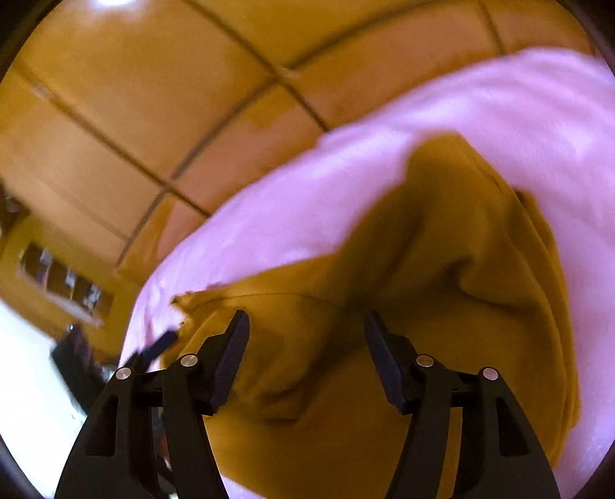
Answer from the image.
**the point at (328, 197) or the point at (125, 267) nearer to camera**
Should be the point at (328, 197).

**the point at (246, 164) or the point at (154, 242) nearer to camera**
Should be the point at (246, 164).

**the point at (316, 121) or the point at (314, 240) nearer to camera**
Should be the point at (314, 240).

